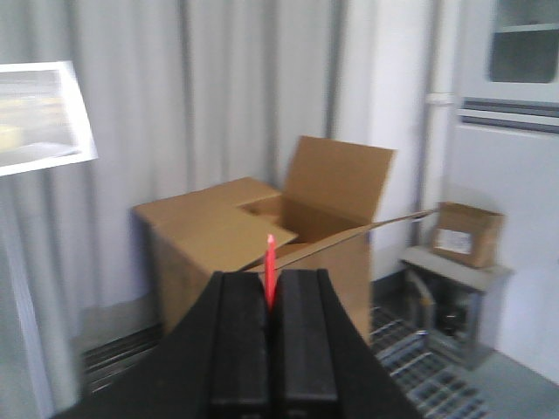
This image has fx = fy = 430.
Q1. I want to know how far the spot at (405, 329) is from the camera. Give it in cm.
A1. 147.3 cm

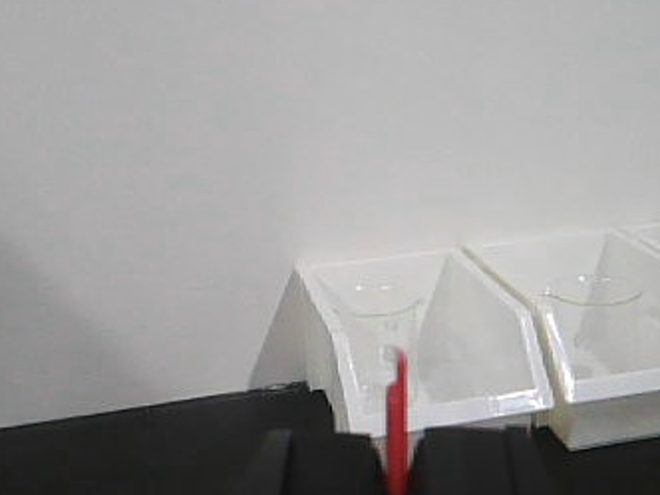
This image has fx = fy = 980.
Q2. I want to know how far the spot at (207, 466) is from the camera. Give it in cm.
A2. 76.5 cm

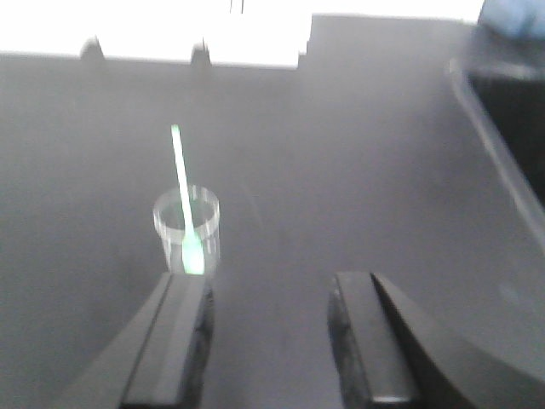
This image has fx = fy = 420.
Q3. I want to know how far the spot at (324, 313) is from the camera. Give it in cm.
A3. 32.9 cm

